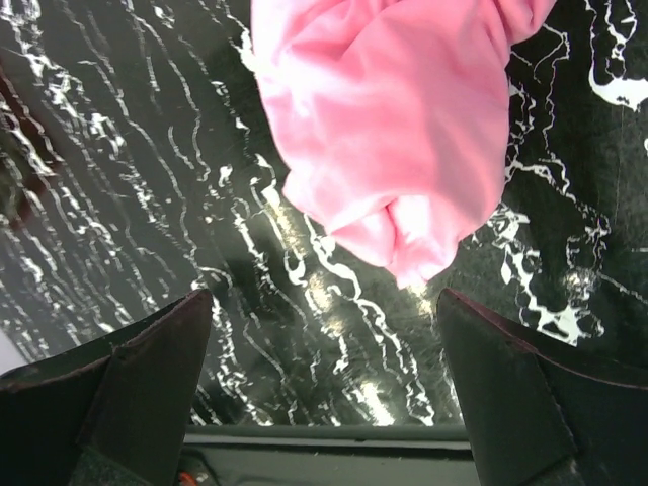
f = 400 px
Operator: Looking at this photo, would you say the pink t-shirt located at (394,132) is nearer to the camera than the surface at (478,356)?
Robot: no
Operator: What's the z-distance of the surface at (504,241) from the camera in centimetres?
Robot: 27.0 cm
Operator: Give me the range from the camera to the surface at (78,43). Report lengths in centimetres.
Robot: 35.2 cm
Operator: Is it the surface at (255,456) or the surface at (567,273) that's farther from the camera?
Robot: the surface at (255,456)
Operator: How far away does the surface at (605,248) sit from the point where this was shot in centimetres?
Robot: 24.5 cm
